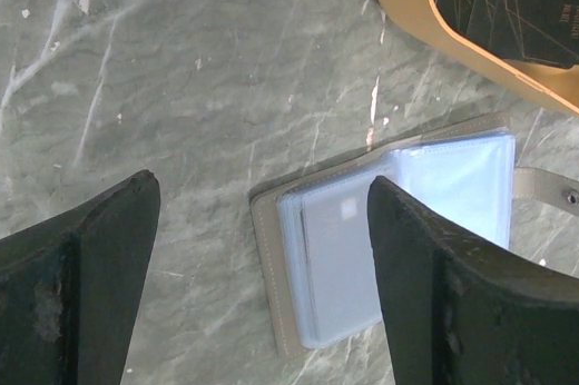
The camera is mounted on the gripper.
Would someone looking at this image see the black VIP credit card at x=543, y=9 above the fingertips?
Yes.
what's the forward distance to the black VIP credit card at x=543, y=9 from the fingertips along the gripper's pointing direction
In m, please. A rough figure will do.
0.10 metres.
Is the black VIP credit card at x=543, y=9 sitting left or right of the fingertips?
Right.
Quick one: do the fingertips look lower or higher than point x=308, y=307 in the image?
Higher.
